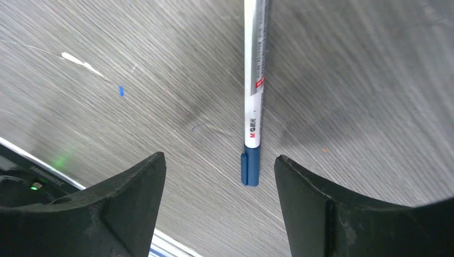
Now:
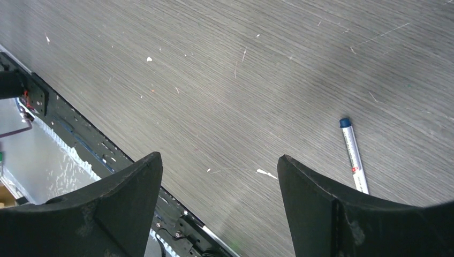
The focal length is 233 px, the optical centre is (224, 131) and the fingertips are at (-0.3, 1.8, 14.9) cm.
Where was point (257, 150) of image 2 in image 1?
[53, 10]
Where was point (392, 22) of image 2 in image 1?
out of view
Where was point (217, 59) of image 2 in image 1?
out of view
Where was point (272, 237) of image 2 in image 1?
[108, 160]
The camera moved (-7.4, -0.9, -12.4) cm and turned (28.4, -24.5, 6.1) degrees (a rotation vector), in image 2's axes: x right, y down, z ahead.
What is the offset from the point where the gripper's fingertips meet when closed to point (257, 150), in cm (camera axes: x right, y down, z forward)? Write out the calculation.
Same point in image 1: (53, 10)
Lens distortion: small
With the camera's turn undone = (53, 10) rotated by (-28.4, 24.5, -6.1) degrees = (181, 154)
Disparity in x = 181 - 257 = -76 px
Pixels from centre = 181 - 224 = -43 px
Depth = (focal length * move right - pixels from centre * move ahead) / disparity = (233 * (-7.4) - (-43) * (-12.4)) / (-76) = (-1724.2 - 533.2) / (-76) = -2257.4 / (-76) = 29.7 cm
Right of the camera = (x - centre x) * depth / focal length = (257 - 224) * 29.7 / 233 = 4.2 cm
Down from the camera = (y - centre y) * depth / focal length = (150 - 131) * 29.7 / 233 = 2.4 cm
Offset = (right, down, depth) - fingertips = (4.2, 2.4, 29.7) - (-0.3, 1.8, 14.9) = (4.5, 0.6, 14.8) cm
Between the fingers? no
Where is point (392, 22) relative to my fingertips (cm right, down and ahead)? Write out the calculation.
Same point in image 1: out of view, so can't triangulate
Depth by eye ~ 19.4 cm
Right of the camera ~ 14.2 cm
Down from the camera ~ -9.3 cm
Offset = (right, down, depth) - fingertips = (14.2, -9.3, 19.4) - (-0.3, 1.8, 14.9) = (14.5, -11.1, 4.5) cm
Between the fingers? no
